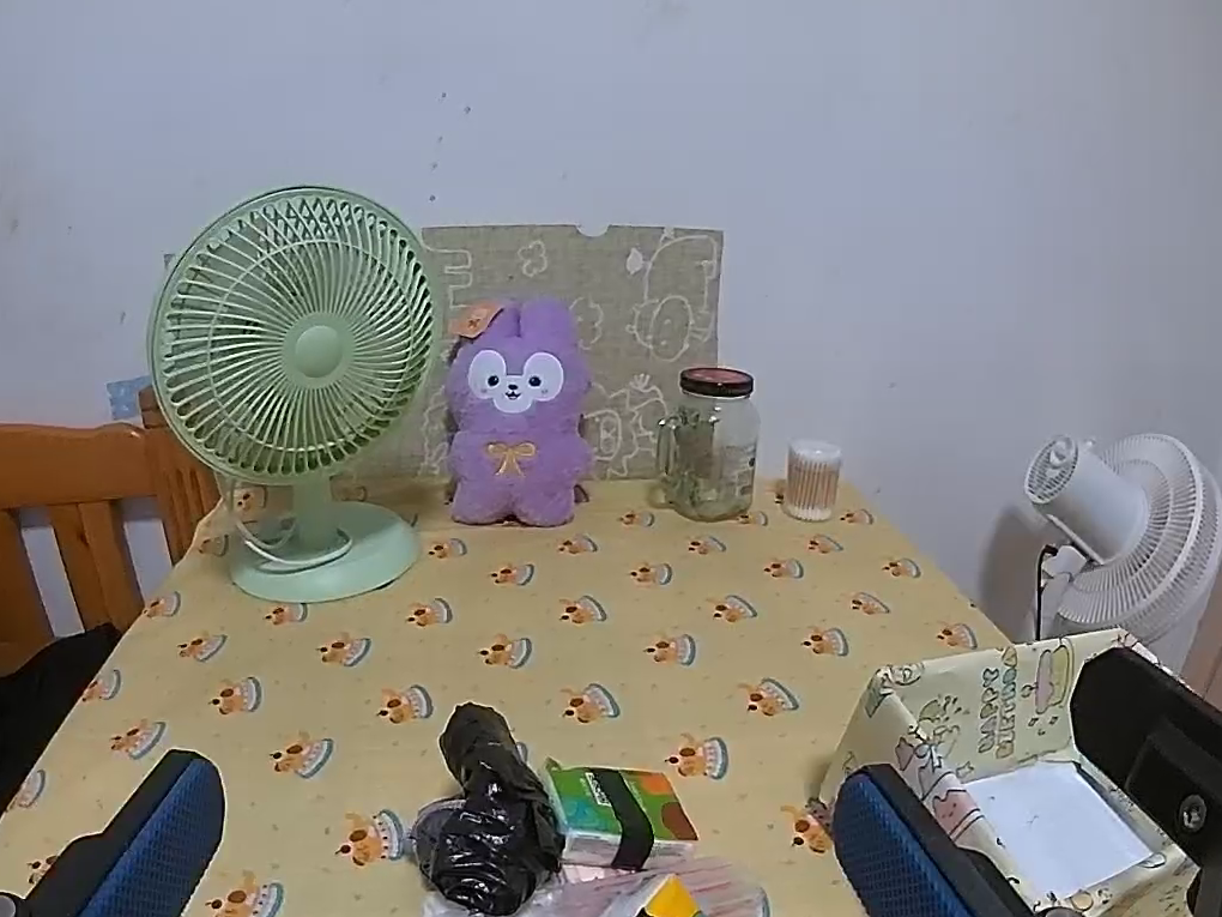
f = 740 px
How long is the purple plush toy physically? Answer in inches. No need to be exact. About 9 inches.
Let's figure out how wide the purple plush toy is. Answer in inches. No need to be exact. About 5 inches.
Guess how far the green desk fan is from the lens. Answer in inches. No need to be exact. About 18 inches.
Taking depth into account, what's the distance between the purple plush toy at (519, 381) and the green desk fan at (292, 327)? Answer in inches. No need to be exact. About 11 inches.
